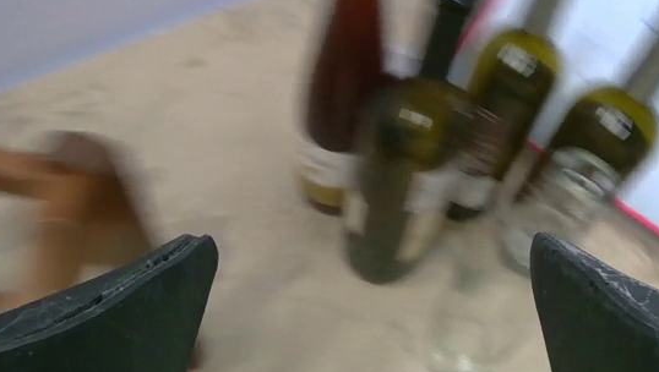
Which has the larger distance to the camera, the spot at <451, 16> or the spot at <603, 288>?
The spot at <451, 16>
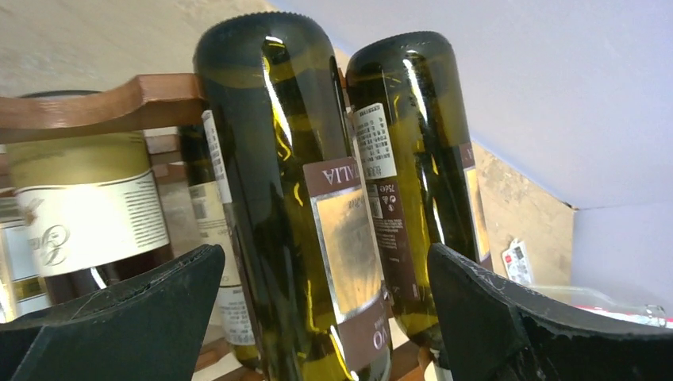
Which has the larger distance to the camera, the spot at <419, 283> or the spot at <355, 317>?
The spot at <419, 283>
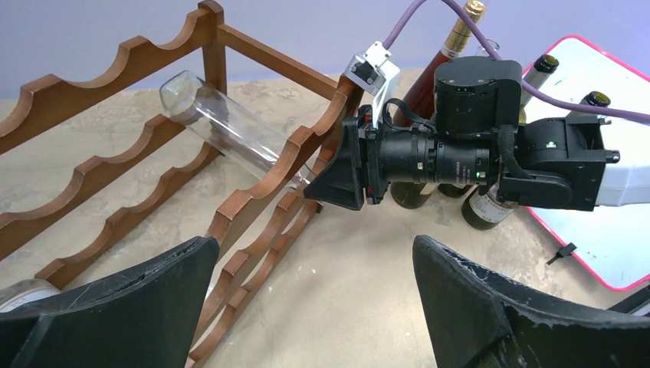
Which has the larger distance to the camera, the spot at <247, 307> or the spot at <585, 275>?
The spot at <585, 275>
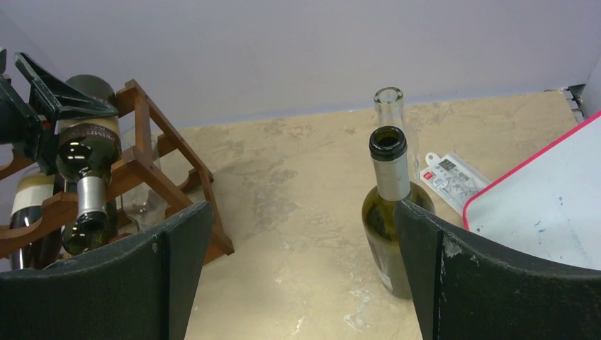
Which has the larger distance to the camera, the spot at <317, 23> or the spot at <548, 265>?
The spot at <317, 23>
